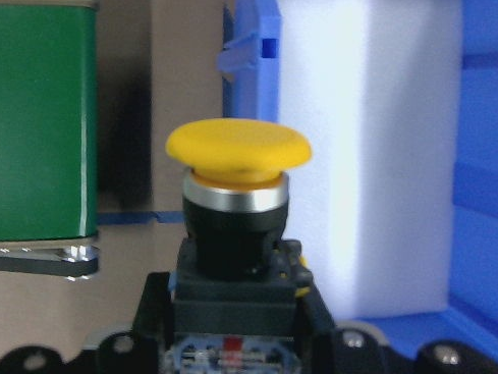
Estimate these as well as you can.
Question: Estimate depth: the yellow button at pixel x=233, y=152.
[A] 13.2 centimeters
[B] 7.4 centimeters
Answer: [A]

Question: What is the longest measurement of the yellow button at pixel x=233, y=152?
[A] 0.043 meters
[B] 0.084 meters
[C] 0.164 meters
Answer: [A]

